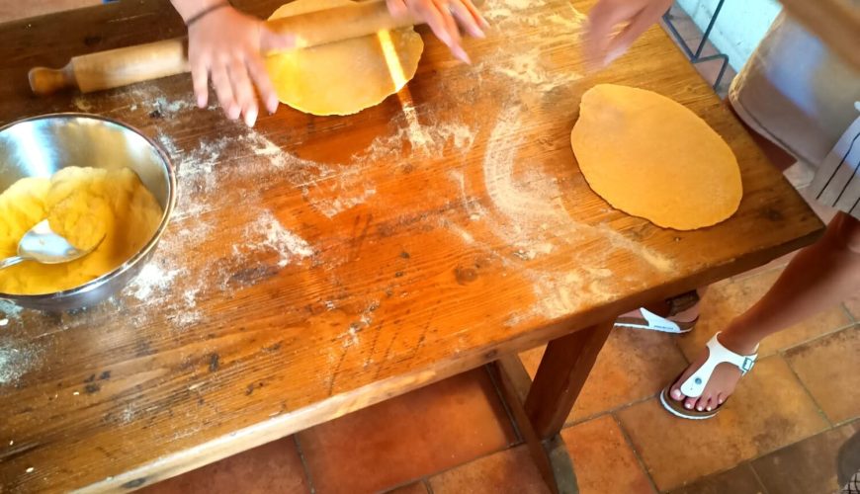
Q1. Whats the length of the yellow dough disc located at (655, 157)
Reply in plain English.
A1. It's about 0.26 m long.

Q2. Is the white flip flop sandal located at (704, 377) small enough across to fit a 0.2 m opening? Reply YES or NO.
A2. YES

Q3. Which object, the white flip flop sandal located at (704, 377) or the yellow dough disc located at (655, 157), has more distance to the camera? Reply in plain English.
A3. The white flip flop sandal.

